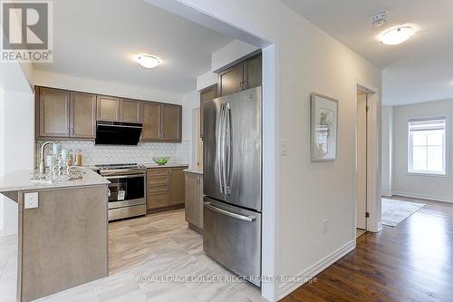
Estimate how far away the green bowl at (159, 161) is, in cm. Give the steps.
Endpoints: (152, 158), (169, 158)
Actual size ~ 37.8 cm
Size in pixels = 169 - 152 = 17 px
Focal length ~ 220 px
Depth = focal length * actual size / size in pixels = 220 * 37.8 / 17 = 489.2 cm
